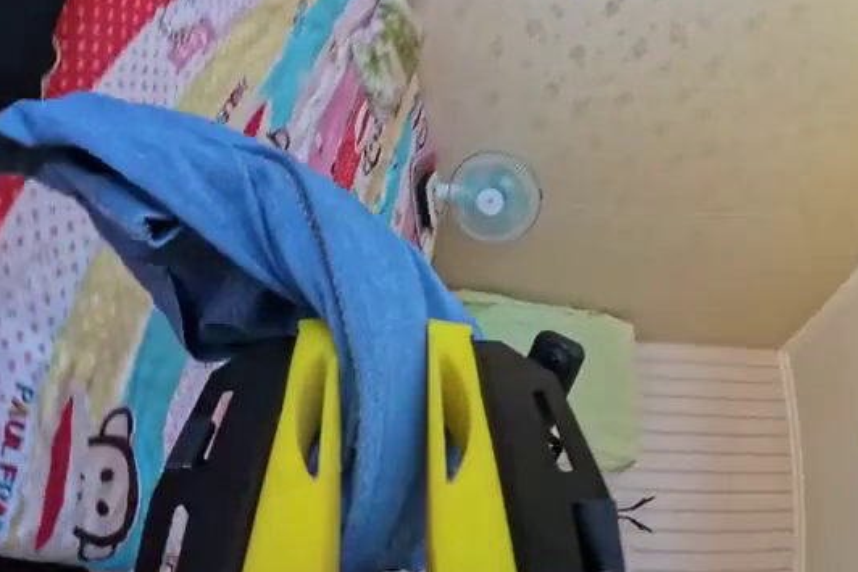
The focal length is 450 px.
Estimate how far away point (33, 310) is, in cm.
35.2
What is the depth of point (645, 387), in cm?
251.6
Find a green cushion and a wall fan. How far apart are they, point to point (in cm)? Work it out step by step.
Green cushion: pixel (610, 382), depth ≈ 232.8 cm
Wall fan: pixel (491, 195), depth ≈ 157.7 cm
Gap in the image plane ≈ 113.6 cm
Depth gap = 232.8 − 157.7 = 75.1 cm
Distance = √(gap in the image plane² + depth gap²) = √(113.6² + 75.1²) = 136.2 cm
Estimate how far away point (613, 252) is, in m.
2.063
